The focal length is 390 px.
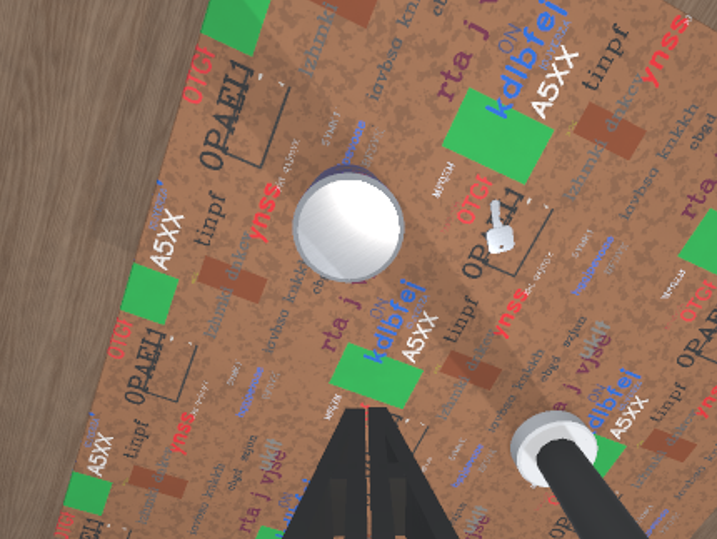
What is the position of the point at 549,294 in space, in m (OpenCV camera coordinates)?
(0.193, 0.024, 0.392)

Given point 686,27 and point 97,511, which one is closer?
point 686,27

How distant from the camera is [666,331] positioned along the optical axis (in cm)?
41.0

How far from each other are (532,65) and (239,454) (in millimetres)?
486

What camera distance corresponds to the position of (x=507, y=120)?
1.106 ft

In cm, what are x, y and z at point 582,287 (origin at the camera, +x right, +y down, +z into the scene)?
(22.6, 1.8, 39.1)

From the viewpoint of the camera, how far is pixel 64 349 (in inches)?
47.51

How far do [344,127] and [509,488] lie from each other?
44.9 centimetres

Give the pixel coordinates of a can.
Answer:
(347, 224)

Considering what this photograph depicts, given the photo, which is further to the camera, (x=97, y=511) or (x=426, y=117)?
(x=97, y=511)

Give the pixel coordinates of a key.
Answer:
(499, 232)

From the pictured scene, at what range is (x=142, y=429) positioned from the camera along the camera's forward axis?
42.4 centimetres

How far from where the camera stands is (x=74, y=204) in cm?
106.8

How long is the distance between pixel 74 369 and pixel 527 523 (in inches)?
52.39

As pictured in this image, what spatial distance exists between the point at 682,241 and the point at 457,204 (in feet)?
0.749

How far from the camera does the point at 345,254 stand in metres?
0.256

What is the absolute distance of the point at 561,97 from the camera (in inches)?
13.10

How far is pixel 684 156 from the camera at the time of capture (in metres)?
0.353
